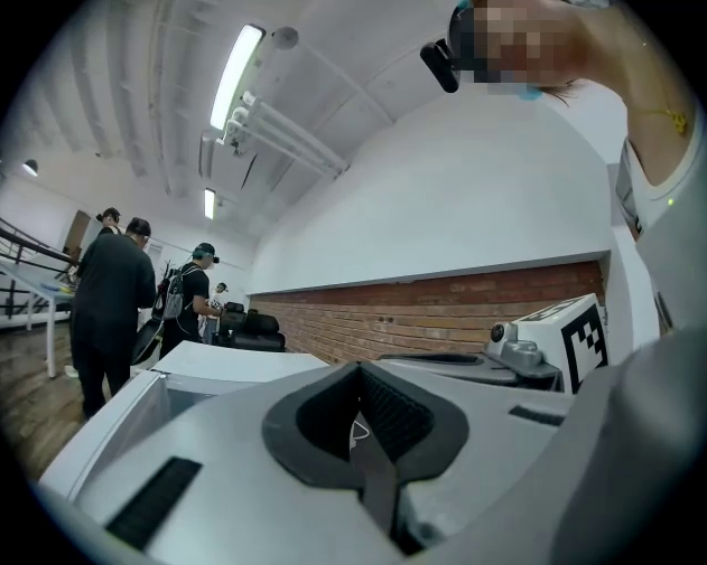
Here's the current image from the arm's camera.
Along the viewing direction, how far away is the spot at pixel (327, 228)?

1.69 m from the camera.

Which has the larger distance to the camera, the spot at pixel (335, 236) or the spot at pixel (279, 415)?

The spot at pixel (335, 236), I'd say.

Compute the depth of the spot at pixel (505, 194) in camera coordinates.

Estimated at 0.57 m.

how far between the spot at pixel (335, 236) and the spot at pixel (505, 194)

Estimated: 1.32 m.

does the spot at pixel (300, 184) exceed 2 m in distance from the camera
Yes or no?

Yes.

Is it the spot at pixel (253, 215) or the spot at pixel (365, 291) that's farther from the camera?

The spot at pixel (253, 215) is the more distant one.

